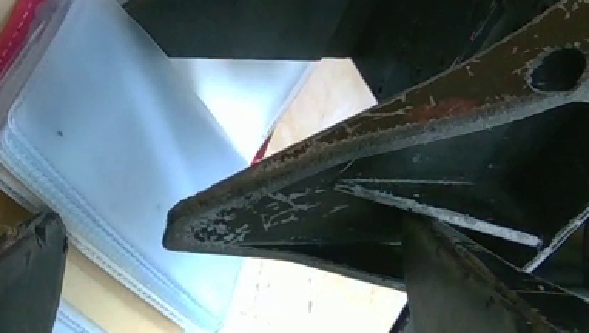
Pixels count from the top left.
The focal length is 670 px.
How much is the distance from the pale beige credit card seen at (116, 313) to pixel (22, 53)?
67 mm.
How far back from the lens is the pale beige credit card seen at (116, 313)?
162 mm.
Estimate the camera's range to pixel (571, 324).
90 mm.
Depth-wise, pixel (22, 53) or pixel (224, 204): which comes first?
Pixel (224, 204).
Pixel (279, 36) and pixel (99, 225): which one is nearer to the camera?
Pixel (99, 225).
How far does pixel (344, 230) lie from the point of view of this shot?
147 mm.
